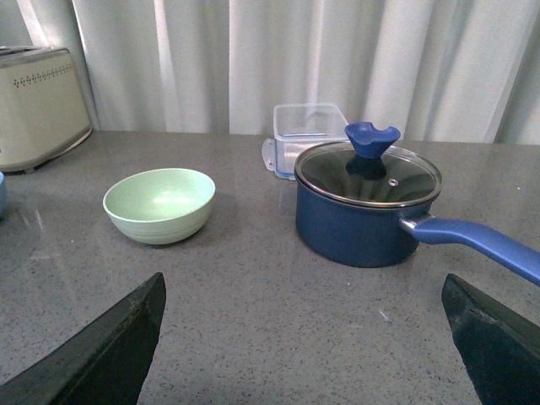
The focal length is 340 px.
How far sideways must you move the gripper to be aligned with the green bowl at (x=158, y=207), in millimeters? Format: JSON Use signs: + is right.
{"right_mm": -167}
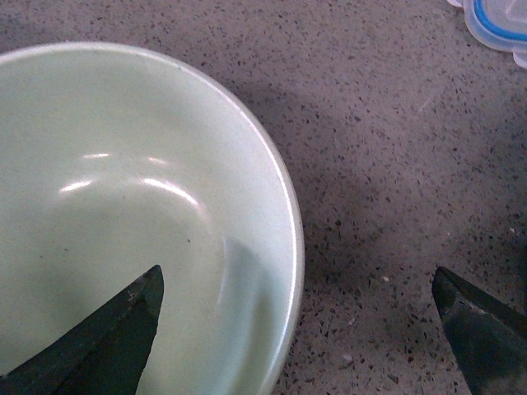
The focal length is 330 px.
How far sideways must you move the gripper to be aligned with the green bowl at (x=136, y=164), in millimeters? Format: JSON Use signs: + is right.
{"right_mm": -61}
